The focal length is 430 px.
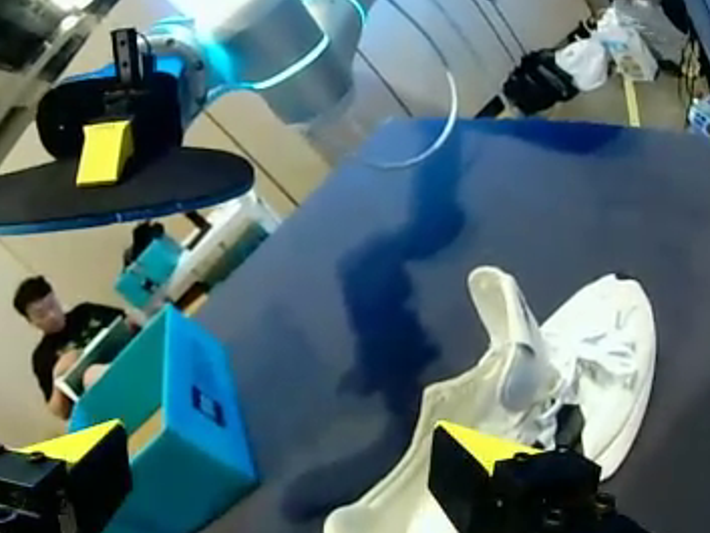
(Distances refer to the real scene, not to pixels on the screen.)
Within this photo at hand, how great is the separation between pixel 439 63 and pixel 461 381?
2.28 m

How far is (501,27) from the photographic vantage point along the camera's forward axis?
2150 millimetres

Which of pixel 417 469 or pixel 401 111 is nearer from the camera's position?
pixel 417 469

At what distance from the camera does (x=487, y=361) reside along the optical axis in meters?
0.26

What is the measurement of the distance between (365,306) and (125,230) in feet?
6.98

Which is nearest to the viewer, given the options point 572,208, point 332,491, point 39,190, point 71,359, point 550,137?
point 39,190

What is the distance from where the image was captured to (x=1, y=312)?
186.3 centimetres

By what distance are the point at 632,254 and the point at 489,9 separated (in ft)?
7.72

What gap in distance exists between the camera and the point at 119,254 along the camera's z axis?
2.26m

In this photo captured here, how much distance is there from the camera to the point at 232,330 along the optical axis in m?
0.80

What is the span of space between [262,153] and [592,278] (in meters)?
2.06

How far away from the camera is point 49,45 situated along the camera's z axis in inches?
158.97

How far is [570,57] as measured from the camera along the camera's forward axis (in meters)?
1.92

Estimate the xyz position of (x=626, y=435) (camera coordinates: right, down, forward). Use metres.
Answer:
(0.192, 0.112, 0.232)

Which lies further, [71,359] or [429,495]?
[71,359]

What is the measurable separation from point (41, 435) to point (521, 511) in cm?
255.1

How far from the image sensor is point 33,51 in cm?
395.4

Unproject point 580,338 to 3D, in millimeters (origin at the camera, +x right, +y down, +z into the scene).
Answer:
(145, 45, 242)

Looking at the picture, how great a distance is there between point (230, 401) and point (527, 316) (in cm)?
50.0

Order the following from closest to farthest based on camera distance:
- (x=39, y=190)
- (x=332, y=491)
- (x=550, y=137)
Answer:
1. (x=39, y=190)
2. (x=332, y=491)
3. (x=550, y=137)

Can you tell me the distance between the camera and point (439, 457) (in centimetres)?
11.0

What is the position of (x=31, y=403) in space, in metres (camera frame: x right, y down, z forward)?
(-1.779, 0.789, 1.787)
